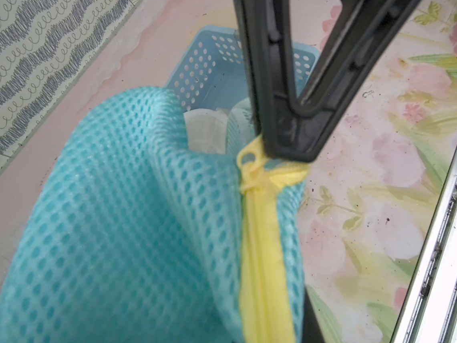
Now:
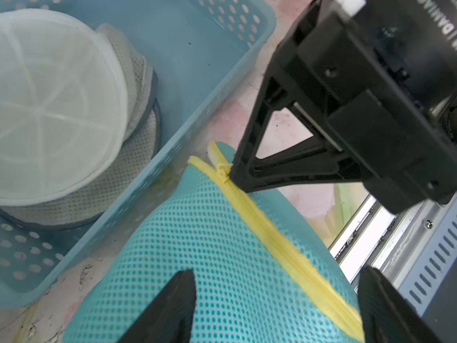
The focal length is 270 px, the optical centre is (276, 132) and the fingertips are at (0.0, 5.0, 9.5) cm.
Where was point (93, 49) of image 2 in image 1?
[216, 121]
